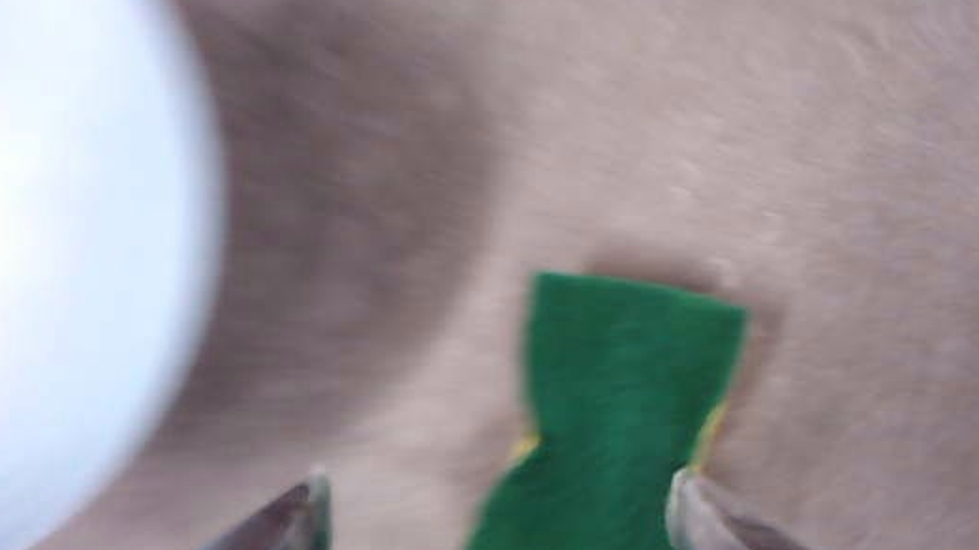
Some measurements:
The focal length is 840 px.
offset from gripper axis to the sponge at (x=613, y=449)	3.2 centimeters right, 5.0 centimeters down
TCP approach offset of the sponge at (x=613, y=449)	10.5 centimeters
